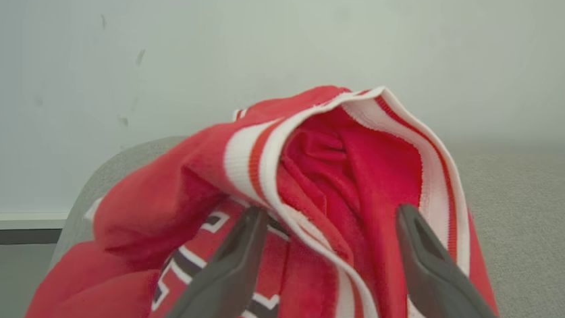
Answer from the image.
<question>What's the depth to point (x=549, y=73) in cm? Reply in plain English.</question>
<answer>Depth: 42.0 cm.</answer>
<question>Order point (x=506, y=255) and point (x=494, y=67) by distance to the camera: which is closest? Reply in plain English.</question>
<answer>Point (x=506, y=255) is in front.</answer>
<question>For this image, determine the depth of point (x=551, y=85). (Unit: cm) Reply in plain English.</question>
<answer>I'd estimate 43.2 cm.</answer>
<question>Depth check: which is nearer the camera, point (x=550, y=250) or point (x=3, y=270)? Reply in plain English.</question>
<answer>Looks like point (x=550, y=250).</answer>
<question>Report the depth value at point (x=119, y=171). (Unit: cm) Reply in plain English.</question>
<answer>Its depth is about 28.1 cm.</answer>
